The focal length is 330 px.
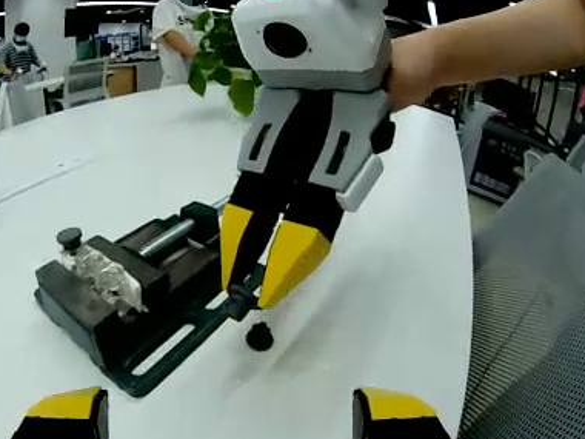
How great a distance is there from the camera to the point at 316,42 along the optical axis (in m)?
0.141

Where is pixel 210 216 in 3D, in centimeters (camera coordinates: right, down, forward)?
(-6.7, -0.3, 26.1)

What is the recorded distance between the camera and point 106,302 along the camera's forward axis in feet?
0.522

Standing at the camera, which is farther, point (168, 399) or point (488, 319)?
point (488, 319)

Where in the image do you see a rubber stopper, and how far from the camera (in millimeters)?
(259, 336), 203 millimeters

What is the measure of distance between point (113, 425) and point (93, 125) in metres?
0.762

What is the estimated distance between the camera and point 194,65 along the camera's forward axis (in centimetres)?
70.0

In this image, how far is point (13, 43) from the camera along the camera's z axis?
229.6 cm

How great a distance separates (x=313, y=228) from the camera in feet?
0.514

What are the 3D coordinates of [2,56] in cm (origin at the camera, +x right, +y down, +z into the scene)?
(-303.1, -200.3, 220.0)

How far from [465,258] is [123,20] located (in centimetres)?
640.0

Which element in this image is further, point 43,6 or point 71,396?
point 43,6

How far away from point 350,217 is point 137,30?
6.330m

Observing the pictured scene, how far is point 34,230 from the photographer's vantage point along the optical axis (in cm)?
27.8

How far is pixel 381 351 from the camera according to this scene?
0.216 meters

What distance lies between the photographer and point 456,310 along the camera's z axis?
10.49 inches

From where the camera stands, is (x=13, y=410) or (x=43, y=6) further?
(x=43, y=6)

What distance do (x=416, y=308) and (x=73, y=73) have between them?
10.892ft
